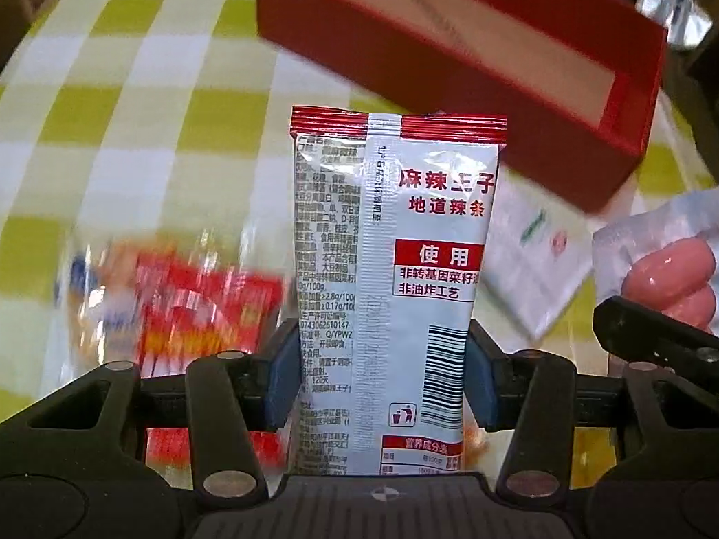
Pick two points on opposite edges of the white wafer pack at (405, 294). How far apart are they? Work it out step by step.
Real size ≈ 4.7 cm
Edges: (297, 290), (473, 298)
Apparent size = √((473 − 297)² + (298 − 290)²) = 176 px
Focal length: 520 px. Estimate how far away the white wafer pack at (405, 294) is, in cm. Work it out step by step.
Depth = focal length × real size ÷ apparent size = 520 × 4.7 ÷ 176 = 13.9 cm
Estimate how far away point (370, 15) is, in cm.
30.6
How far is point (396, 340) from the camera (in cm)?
13.6
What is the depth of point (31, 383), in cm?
22.6
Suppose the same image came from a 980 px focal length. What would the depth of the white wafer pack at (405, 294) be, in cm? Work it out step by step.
Depth = focal length × real size ÷ apparent size = 980 × 4.7 ÷ 176 = 26.2 cm
